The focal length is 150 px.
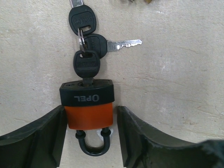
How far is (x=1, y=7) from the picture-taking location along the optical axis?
4.75 inches

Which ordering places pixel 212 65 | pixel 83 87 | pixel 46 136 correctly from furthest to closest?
pixel 212 65 → pixel 83 87 → pixel 46 136

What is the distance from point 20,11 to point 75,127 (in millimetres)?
110

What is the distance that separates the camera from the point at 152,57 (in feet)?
0.47

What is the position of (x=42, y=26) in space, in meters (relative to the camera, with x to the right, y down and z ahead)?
(-0.061, -0.051, 0.127)

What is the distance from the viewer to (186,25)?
137 mm

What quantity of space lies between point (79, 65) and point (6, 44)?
0.232ft

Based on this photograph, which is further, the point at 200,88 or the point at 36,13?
the point at 200,88

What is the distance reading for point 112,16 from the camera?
0.427 feet

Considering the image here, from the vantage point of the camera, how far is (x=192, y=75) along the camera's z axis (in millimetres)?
150

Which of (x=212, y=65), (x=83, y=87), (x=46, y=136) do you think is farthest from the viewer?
(x=212, y=65)

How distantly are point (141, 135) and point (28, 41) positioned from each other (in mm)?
122

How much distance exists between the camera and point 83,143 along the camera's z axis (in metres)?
0.15

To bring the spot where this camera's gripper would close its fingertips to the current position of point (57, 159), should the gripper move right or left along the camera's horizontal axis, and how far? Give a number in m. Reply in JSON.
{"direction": "left", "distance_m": 0.023}

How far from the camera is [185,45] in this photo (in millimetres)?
142

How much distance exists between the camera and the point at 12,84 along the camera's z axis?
138 millimetres

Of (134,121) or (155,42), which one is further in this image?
(155,42)

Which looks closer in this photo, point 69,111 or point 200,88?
point 69,111

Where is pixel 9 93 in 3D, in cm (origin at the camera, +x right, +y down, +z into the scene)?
(-10.0, 0.9, 14.0)

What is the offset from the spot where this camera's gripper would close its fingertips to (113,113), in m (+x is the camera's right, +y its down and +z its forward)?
(0.020, 0.005, 0.007)

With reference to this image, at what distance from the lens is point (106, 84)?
0.13 m

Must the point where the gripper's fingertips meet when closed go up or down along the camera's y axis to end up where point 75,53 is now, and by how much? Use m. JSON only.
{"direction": "up", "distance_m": 0.051}

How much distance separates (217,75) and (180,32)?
0.187 ft

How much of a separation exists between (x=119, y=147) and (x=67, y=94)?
0.09 meters

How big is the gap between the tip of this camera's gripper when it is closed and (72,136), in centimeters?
4.0

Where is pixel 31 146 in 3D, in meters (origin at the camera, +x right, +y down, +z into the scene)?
(-0.038, 0.030, 0.069)

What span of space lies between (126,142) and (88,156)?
0.261 feet
